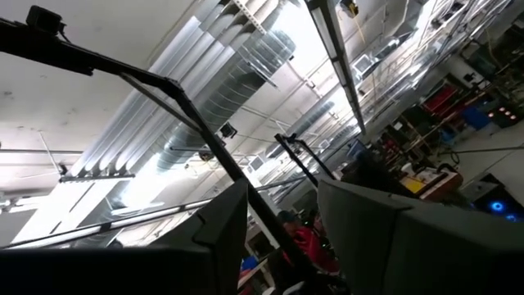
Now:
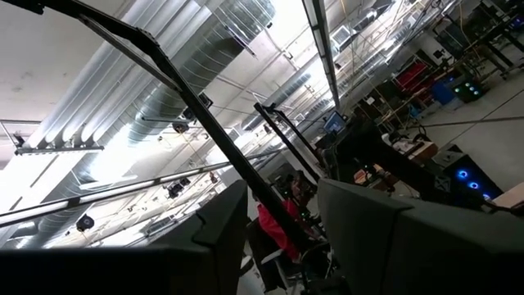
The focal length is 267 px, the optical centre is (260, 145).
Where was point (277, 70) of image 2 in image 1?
[300, 99]
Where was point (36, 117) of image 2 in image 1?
[79, 148]
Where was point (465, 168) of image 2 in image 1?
[499, 200]
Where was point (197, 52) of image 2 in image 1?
[222, 86]
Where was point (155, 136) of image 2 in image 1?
[181, 164]
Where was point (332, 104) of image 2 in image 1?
[358, 130]
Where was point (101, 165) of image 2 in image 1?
[131, 192]
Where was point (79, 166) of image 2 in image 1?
[112, 193]
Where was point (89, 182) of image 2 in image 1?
[120, 208]
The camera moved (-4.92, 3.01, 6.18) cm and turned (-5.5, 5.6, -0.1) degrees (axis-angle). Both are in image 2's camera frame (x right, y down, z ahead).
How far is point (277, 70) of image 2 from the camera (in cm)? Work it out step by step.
In image 1: (300, 99)
Lens distortion: small
With the camera's turn undone = (300, 99) rotated by (5.5, -5.6, 0.1) degrees = (274, 73)
Shift in x = 274 - 277 = -3 px, too small to triangulate
Estimated depth ≈ 493.9 cm
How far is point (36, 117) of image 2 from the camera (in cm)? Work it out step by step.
In image 1: (79, 148)
Lens distortion: small
With the camera's turn undone = (79, 148) rotated by (5.5, -5.6, 0.1) degrees = (37, 121)
Shift in y = 121 - 117 = 4 px, too small to triangulate
Estimated depth ≈ 239.6 cm
